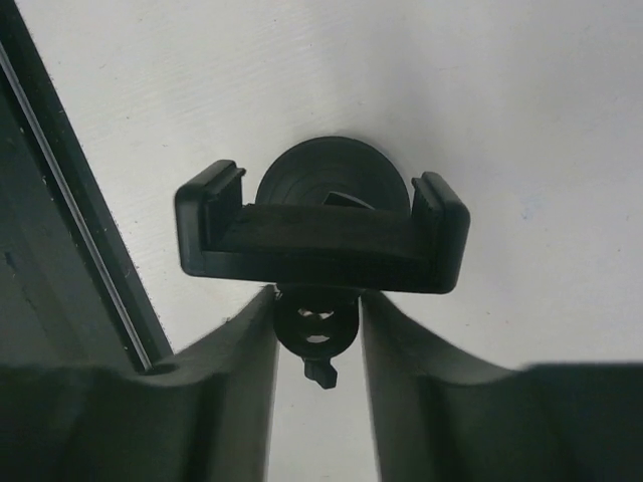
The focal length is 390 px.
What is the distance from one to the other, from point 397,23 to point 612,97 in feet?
0.492

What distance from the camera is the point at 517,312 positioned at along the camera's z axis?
0.299m

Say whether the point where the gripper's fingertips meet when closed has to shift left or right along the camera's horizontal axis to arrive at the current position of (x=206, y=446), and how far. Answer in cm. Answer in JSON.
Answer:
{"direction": "left", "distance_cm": 1.7}

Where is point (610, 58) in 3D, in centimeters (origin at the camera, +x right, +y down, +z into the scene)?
(18.5, -12.1, 25.0)

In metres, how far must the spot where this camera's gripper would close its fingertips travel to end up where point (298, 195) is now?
0.143

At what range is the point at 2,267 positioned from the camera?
32.1 cm

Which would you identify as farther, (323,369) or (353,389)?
(353,389)

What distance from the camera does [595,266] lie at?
0.285 metres

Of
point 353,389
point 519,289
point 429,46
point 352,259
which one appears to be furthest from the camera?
point 353,389

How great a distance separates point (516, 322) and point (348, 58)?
23.2 cm

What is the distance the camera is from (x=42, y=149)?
0.297 m

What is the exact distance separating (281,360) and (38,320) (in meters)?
0.211

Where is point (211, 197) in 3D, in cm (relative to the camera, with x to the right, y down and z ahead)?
(-2.7, -1.2, 9.5)

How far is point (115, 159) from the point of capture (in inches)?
11.62

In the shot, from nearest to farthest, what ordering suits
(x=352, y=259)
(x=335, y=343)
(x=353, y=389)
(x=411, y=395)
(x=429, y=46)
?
(x=411, y=395)
(x=352, y=259)
(x=335, y=343)
(x=429, y=46)
(x=353, y=389)

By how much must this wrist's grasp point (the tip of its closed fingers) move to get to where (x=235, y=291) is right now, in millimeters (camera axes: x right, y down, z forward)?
(-68, 19, 165)

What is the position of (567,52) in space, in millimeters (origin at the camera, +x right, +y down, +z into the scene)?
(158, -126, 252)

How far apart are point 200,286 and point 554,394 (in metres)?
0.308

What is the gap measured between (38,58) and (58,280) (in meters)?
0.169

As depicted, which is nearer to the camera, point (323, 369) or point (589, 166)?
point (323, 369)

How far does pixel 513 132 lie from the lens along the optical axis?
0.266 m

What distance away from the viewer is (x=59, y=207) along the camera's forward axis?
0.306 meters

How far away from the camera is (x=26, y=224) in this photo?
310 mm

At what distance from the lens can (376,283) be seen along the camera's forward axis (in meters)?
0.101

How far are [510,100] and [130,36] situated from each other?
0.873ft

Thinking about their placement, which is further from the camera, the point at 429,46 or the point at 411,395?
the point at 429,46

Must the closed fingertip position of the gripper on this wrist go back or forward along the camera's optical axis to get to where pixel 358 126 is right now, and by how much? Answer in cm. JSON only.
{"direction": "forward", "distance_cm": 12.5}
